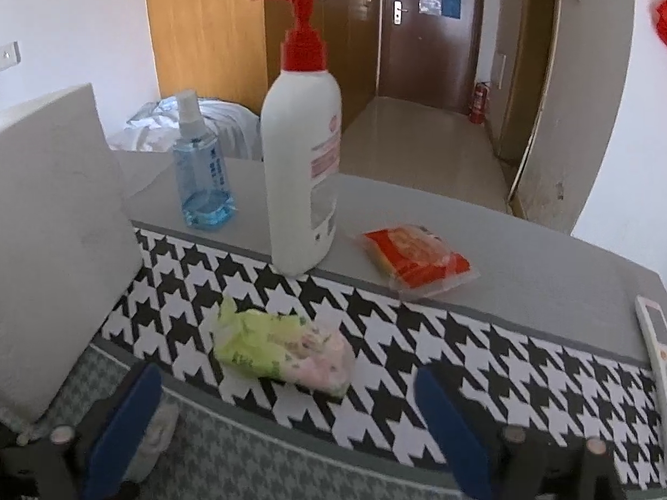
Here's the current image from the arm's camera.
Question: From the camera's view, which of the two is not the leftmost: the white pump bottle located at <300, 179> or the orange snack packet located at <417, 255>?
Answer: the orange snack packet

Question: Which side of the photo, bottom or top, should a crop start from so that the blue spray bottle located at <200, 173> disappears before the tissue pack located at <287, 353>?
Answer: top

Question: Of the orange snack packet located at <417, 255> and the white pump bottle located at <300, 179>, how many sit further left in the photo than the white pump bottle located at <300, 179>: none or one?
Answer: none

